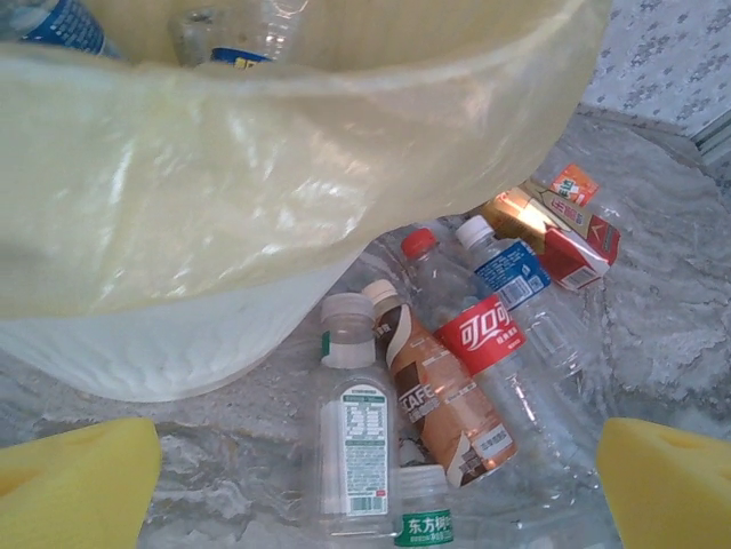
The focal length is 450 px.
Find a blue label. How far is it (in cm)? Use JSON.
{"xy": [514, 273], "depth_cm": 38.2}
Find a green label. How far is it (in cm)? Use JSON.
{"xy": [425, 528], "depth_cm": 28.3}
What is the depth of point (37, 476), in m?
0.067
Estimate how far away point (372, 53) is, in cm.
24.8
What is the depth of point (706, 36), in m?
0.566
